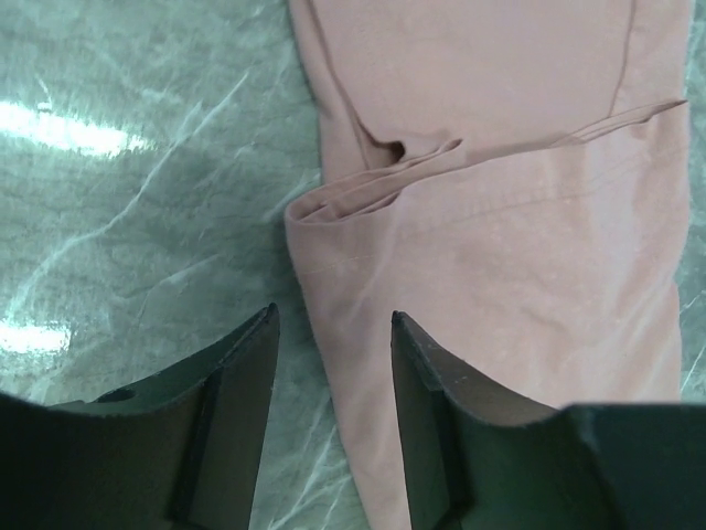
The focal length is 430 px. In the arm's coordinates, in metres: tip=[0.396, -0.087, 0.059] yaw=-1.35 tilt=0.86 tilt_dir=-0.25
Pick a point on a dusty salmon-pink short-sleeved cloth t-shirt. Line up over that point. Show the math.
Dusty salmon-pink short-sleeved cloth t-shirt: pixel (501, 201)
Spot straight below the gripper: (307, 304)
Error right in the picture ≈ 0.103 m
Error up in the picture ≈ 0.042 m
Picture right, in the arm's axes = (cos(yaw), sin(yaw)) = (cos(-1.35), sin(-1.35)) = (0.219, -0.976)
Picture up, in the arm's axes = (-sin(yaw), cos(yaw)) = (0.976, 0.219)
Move = error right × picture right + error up × picture up = 0.103 × (0.219, -0.976) + 0.042 × (0.976, 0.219) = (0.064, -0.091) m
Goal = tip + move = (0.396, -0.087) + (0.064, -0.091) = (0.460, -0.178) m
Length of the move = √(0.064² + (-0.091)²) = 0.111 m
Lined up before moving (within 0.02 m)? 0.111 ≥ 0.02, so no
